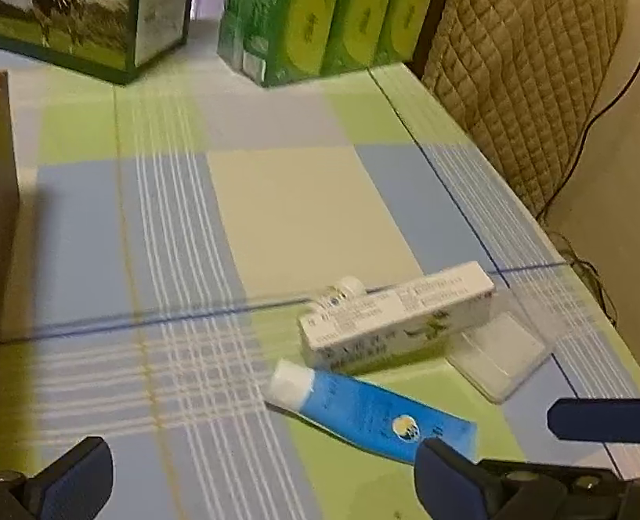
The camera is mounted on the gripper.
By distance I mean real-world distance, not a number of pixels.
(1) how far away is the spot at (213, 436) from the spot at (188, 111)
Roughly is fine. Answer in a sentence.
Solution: I'd say 336 millimeters.
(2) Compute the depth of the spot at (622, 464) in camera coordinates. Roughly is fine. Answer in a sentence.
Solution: I'd estimate 372 millimeters.
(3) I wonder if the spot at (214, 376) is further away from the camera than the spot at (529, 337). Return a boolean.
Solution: false
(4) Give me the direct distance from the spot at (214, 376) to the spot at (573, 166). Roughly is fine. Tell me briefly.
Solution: Looks like 930 millimeters.
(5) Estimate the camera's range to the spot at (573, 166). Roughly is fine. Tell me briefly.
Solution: Estimated at 1051 millimeters.
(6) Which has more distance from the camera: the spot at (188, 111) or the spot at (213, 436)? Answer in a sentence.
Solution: I think the spot at (188, 111).
